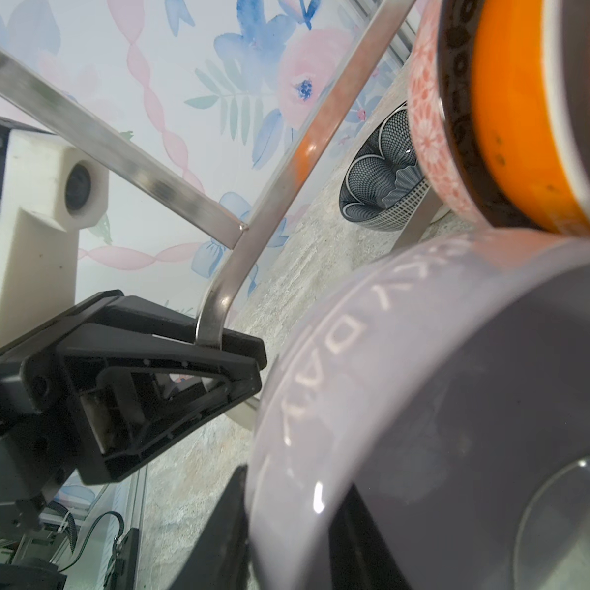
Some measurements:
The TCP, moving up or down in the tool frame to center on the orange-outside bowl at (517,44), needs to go 10.2 centimetres up.
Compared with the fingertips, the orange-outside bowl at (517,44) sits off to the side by 5.7 centimetres right.
